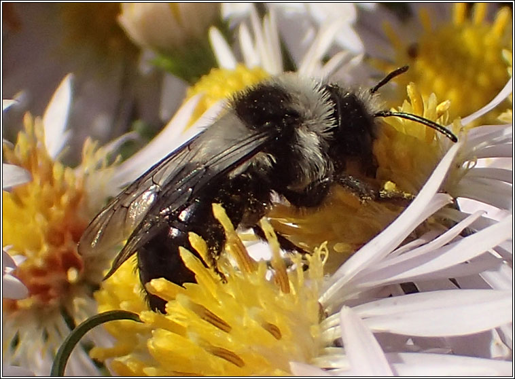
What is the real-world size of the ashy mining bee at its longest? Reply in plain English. I'd guess 1.6cm.
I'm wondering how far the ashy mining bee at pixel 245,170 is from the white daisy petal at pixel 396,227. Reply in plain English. Just about 0.7cm.
